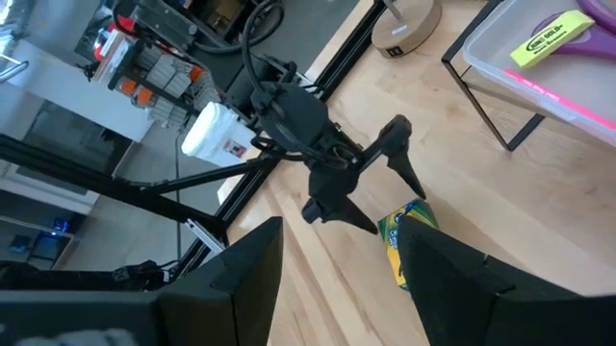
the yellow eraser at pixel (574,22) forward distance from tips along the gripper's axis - 15.6 centimeters
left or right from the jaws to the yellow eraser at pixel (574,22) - Right
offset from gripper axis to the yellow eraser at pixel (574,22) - 18.4 centimeters right and 8.1 centimeters up
